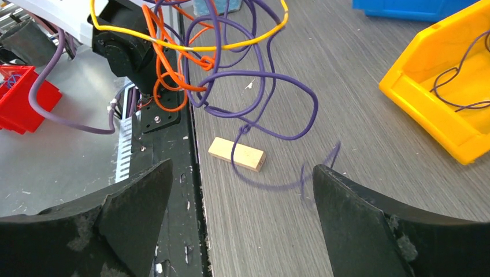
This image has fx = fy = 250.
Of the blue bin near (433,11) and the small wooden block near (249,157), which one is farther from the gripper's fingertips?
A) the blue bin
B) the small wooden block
A
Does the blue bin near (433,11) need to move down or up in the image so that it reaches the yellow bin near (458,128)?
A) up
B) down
B
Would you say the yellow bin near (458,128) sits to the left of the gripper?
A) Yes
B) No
B
